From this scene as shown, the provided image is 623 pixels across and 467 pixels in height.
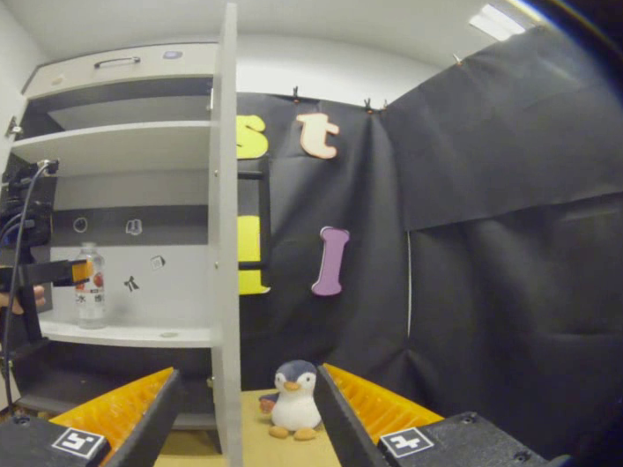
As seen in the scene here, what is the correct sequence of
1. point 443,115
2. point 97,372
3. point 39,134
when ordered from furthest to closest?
point 443,115 > point 97,372 > point 39,134

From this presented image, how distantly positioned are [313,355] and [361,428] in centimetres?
105.0

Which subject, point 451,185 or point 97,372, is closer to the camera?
point 97,372

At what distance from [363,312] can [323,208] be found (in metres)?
0.489

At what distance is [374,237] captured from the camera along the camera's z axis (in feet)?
3.744

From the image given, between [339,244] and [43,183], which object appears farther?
[339,244]

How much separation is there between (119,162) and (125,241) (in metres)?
0.244

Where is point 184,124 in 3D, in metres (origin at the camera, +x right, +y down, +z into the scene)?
(-0.219, -0.236, 0.451)

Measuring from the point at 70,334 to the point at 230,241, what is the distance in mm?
457

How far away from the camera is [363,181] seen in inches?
46.25

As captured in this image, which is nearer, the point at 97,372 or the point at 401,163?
the point at 97,372

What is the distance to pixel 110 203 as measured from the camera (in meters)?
0.626

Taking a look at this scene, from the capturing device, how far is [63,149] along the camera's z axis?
0.412 meters

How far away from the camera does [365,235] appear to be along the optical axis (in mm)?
1135

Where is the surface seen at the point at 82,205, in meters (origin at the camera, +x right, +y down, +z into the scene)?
(-0.620, -0.109, 0.592)

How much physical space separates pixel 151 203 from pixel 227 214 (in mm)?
573

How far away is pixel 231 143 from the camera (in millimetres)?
234

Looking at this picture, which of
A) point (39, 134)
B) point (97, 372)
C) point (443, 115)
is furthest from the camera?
point (443, 115)

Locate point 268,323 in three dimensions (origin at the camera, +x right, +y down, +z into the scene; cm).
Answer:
(-14.8, 37.0, 96.7)

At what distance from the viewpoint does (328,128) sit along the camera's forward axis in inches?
46.40

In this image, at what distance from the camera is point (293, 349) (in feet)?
3.275

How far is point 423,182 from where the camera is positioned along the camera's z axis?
108.0 centimetres

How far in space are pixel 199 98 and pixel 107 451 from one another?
0.722 meters
